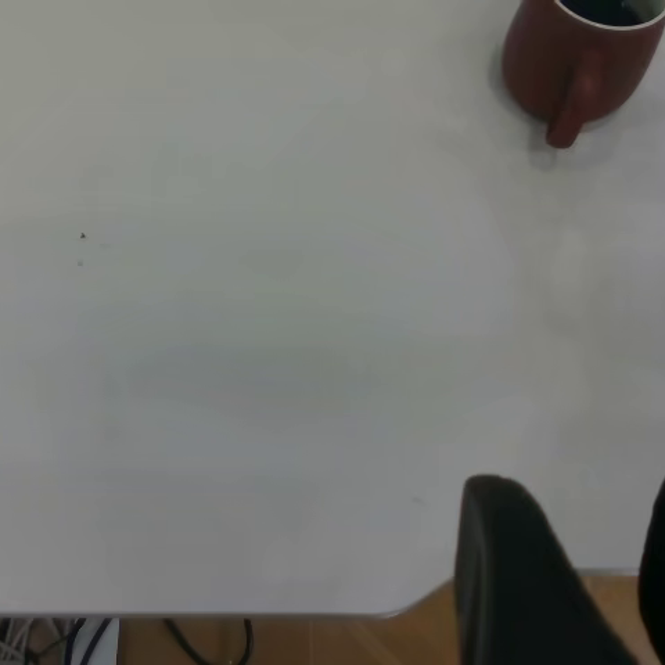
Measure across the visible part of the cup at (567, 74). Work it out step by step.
Physical span ≈ 9.0 cm
Opposite edges: (503, 74), (643, 74)
Span in the image = 643 - 503 = 140 px
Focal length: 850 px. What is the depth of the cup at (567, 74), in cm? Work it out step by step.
Distance = focal length * physical span / span in the image = 850 * 9.0 / 140 = 54.6 cm
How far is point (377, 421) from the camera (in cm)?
48.4
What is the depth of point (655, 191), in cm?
55.6
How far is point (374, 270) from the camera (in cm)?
52.7
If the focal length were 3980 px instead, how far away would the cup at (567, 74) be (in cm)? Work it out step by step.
Distance = focal length * physical span / span in the image = 3980 * 9.0 / 140 = 255.9 cm
